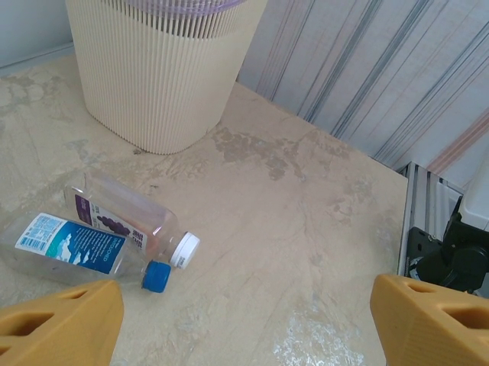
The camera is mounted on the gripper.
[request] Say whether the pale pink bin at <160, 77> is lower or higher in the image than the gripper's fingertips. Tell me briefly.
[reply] The pale pink bin at <160, 77> is higher in the image.
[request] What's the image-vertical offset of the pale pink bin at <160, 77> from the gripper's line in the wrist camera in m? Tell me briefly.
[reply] Offset is 0.028 metres up.
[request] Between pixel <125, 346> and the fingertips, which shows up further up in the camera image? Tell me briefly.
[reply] The fingertips are further up in the camera image.
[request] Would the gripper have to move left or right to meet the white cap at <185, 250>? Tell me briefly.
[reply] For the white cap at <185, 250>, it's left.
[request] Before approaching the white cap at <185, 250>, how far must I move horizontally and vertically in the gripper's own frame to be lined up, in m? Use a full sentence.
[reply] The gripper should go 0.063 metres to the left and 0.138 metres down.
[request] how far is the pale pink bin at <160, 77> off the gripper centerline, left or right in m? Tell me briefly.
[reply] Maybe 0.099 metres to the left.
